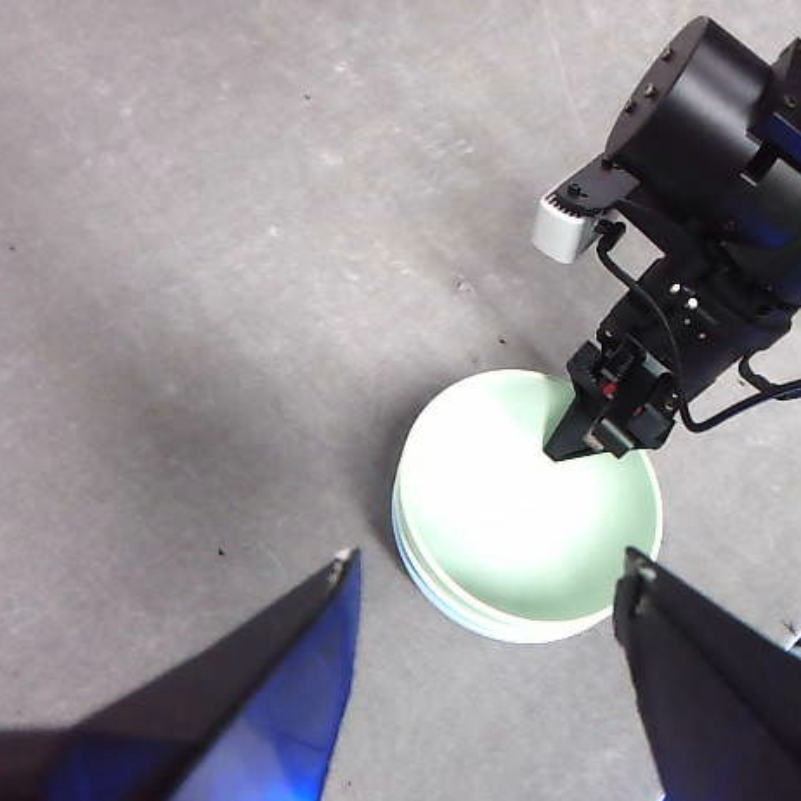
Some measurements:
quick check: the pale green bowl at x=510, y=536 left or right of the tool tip Right
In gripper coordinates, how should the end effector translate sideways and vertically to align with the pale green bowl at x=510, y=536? Right by 11 mm / down by 141 mm
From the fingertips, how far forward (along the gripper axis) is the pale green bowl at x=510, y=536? 266 mm
